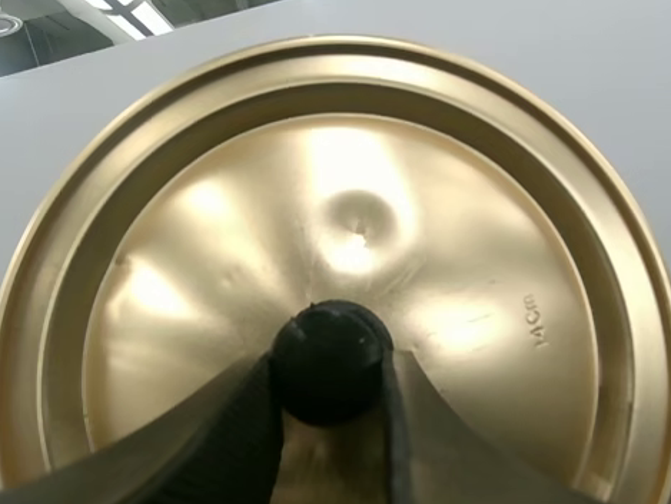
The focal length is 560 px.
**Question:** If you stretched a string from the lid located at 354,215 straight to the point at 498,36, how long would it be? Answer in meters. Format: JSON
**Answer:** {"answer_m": 0.31}

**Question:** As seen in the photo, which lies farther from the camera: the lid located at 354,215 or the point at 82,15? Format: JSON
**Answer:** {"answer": "point at 82,15"}

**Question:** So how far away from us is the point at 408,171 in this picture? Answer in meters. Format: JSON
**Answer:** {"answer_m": 0.16}

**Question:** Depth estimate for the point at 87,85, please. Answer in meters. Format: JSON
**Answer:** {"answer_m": 0.43}

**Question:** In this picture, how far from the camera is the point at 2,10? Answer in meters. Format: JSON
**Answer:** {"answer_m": 2.45}

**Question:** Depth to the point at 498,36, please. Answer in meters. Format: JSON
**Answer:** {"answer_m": 0.41}

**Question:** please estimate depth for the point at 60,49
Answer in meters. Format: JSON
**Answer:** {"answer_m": 2.90}

